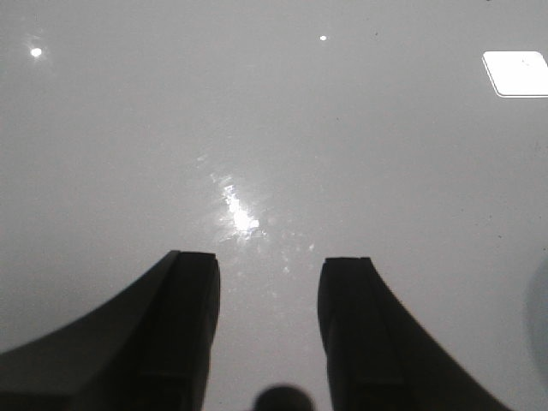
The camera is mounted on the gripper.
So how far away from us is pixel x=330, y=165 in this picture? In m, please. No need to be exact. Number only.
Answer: 0.39
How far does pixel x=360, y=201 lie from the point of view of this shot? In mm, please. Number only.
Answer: 367
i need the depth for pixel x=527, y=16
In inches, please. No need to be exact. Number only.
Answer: 20
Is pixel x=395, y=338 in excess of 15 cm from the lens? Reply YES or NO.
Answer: NO
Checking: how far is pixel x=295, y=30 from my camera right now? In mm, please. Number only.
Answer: 504
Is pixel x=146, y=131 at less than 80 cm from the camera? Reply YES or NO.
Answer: YES
